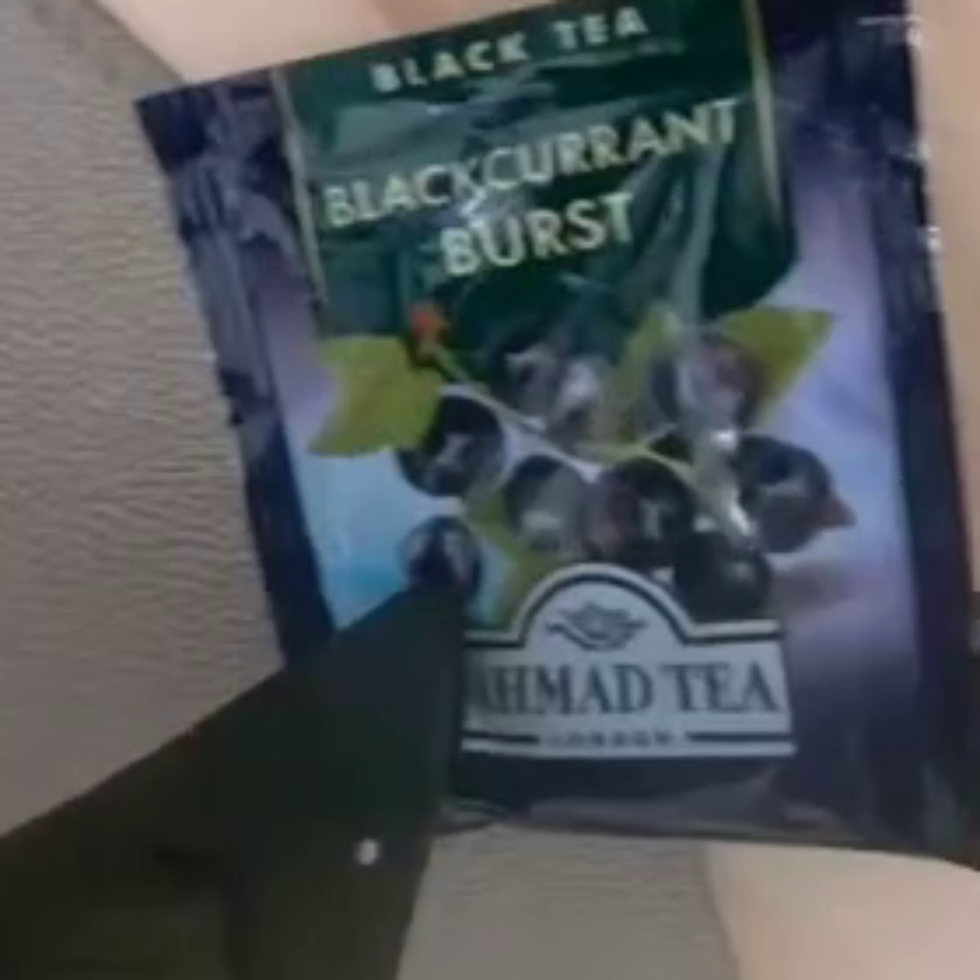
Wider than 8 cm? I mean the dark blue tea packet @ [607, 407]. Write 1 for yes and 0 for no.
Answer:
0
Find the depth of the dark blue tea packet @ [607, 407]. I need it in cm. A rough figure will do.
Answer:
9 cm
